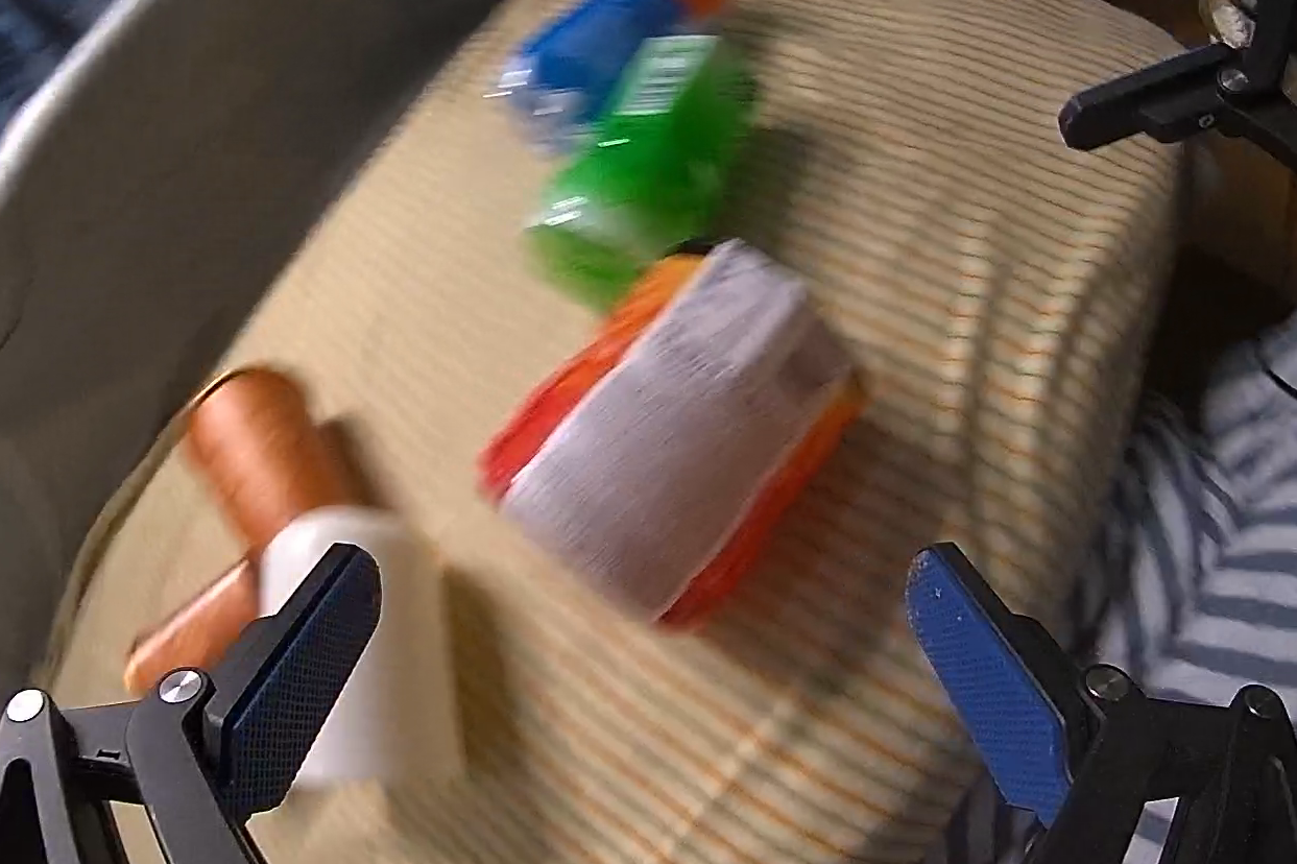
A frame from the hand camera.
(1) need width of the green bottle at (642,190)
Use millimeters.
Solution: 57 mm
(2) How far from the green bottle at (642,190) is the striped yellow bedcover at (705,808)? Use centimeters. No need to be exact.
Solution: 22 cm
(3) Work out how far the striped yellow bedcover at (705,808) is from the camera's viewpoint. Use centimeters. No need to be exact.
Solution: 18 cm
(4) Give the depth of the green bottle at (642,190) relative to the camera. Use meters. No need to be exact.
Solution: 0.22 m
